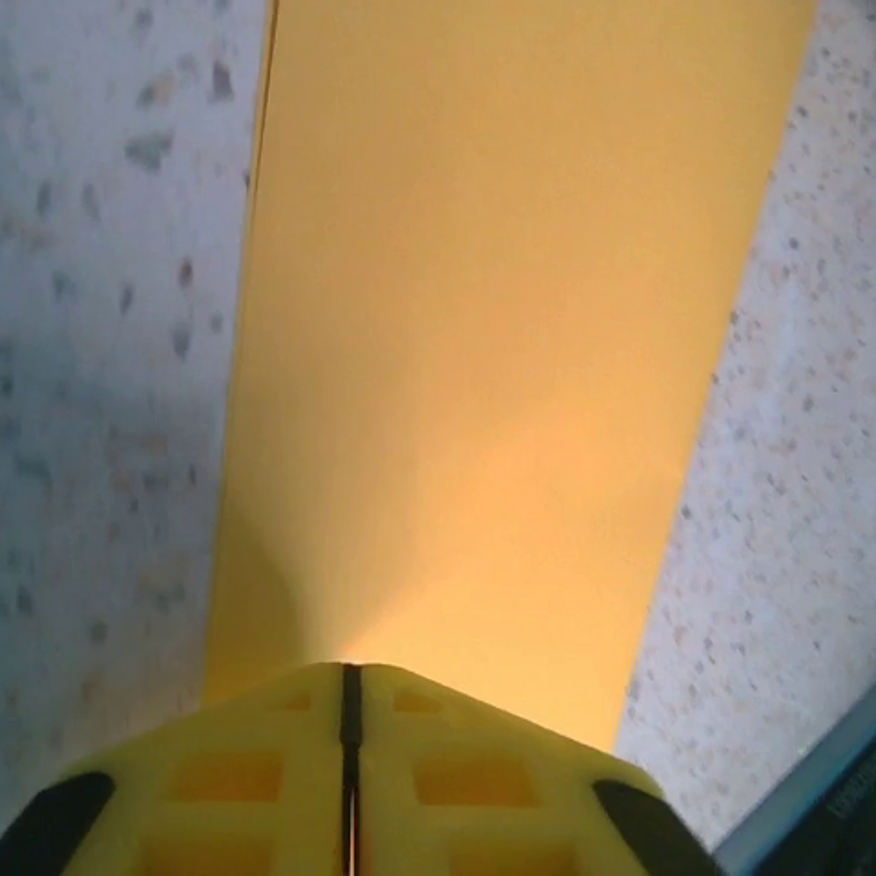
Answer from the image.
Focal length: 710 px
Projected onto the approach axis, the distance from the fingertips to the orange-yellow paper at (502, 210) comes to 1.2 inches.
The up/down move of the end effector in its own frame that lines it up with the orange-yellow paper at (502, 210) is 2.2 inches up.
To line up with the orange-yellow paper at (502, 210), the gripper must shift right.
